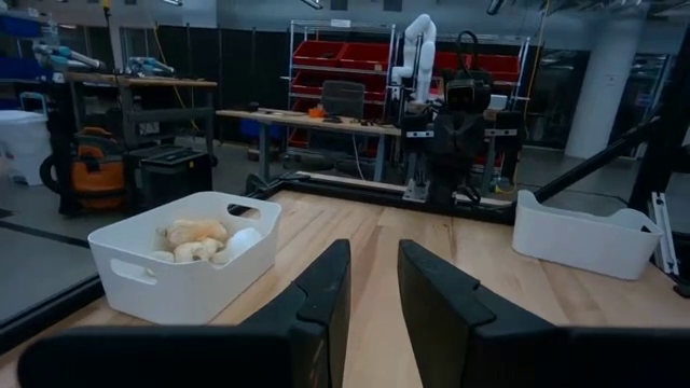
1. Point (126, 234): less than 2.4 ft from camera?
yes
2. Could you tell me how far apart point (512, 74) and point (126, 234) really are? Report lengths in feet.
14.6 ft
3. From point (63, 247), how far is point (363, 84)? Report lengths in feet.
9.0 ft
